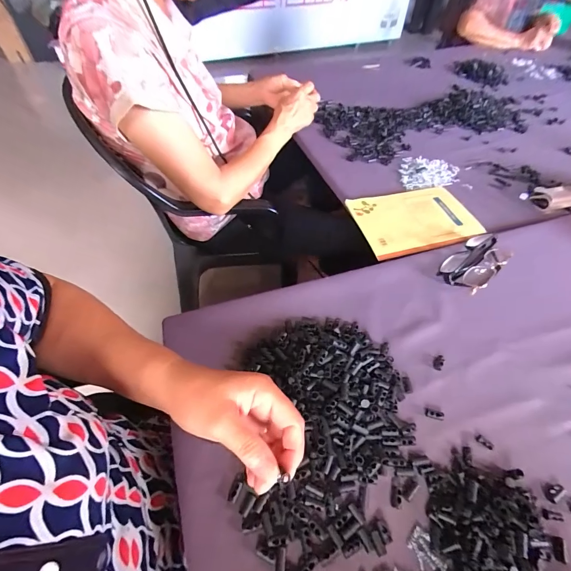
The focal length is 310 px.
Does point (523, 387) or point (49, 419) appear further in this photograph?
point (523, 387)

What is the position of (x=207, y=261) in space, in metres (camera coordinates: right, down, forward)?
(-0.203, -0.064, 0.819)

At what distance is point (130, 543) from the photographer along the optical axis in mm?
255

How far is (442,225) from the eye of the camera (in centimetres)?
55.5

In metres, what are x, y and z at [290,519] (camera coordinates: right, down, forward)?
(0.004, 0.214, 0.287)

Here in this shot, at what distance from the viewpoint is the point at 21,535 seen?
0.582 ft

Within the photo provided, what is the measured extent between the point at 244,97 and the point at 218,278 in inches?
18.57

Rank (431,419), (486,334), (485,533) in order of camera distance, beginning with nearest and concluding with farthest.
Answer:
1. (485,533)
2. (431,419)
3. (486,334)

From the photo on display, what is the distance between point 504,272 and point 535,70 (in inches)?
44.73

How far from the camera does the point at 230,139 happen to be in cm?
67.1

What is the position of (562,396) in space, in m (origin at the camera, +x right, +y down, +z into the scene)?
(0.327, 0.131, 0.371)

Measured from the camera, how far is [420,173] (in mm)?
665

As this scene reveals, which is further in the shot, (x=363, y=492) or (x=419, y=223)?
(x=419, y=223)

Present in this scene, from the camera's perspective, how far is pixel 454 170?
68.0 centimetres

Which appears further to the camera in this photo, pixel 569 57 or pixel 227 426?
pixel 569 57

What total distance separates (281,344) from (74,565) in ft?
0.813

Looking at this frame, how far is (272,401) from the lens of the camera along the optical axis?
0.258 meters

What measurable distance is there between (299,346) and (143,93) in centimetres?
42.2

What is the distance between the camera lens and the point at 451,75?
1149 mm

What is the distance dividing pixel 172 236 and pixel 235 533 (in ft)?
2.169

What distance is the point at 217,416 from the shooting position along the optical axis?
23.9 centimetres

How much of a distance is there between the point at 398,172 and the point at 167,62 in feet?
1.580

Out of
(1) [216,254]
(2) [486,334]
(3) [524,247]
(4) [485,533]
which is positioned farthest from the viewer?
(1) [216,254]
